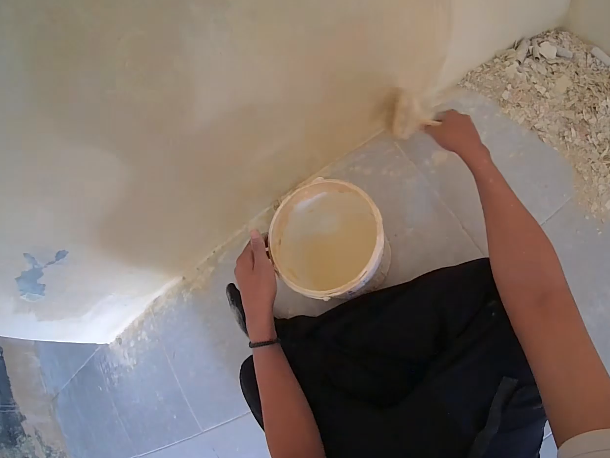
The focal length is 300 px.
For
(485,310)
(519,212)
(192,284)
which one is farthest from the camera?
(192,284)

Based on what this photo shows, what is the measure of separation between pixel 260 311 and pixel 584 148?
75.3 cm

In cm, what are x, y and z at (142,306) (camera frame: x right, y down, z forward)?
(-49.2, 21.8, 78.4)

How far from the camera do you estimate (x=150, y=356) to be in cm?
74.8

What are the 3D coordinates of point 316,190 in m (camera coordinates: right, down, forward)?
(0.019, -0.063, 0.498)

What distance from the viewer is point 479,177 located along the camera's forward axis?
1.170ft

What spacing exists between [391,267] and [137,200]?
59.4 centimetres

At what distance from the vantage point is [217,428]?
24.52 inches

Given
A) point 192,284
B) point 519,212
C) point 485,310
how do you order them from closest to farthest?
point 519,212
point 485,310
point 192,284

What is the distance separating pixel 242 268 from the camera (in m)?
0.453

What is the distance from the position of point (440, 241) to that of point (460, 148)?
239mm

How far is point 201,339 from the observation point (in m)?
0.697

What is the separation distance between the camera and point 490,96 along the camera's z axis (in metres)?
0.585

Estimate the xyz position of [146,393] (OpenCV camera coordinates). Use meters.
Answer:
(-0.506, 0.479, 0.727)

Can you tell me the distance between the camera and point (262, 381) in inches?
15.17

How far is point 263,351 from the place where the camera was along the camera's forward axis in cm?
40.0

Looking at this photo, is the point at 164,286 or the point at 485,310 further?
the point at 164,286

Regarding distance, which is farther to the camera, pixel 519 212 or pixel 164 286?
pixel 164 286

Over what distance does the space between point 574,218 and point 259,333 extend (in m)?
0.668

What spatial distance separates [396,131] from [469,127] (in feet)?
0.623

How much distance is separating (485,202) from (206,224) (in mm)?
603

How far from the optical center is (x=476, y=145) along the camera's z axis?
37.9 centimetres
